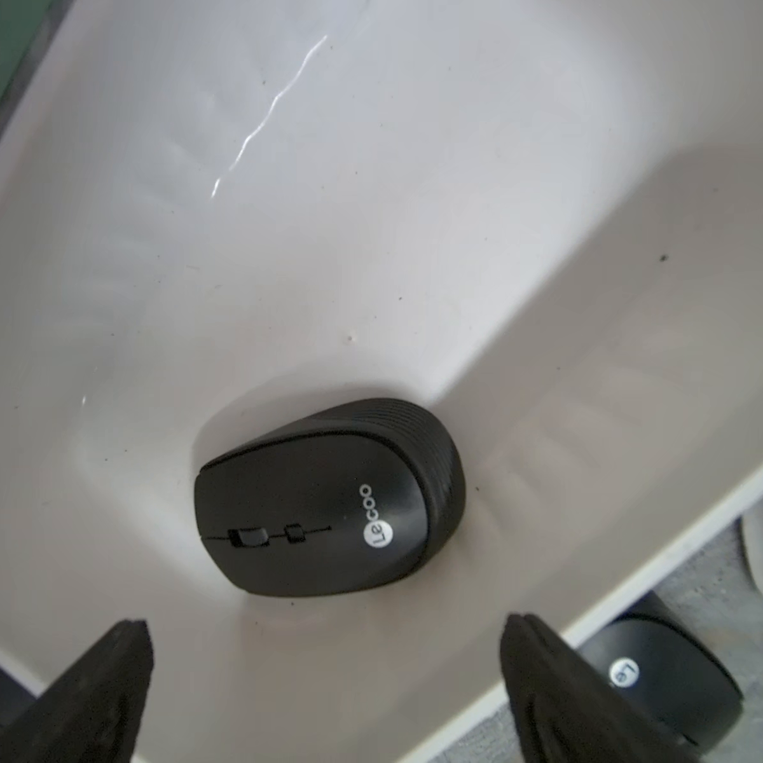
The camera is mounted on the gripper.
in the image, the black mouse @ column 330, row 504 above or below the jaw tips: above
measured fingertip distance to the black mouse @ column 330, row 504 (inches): 1.7
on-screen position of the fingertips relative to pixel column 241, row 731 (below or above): above
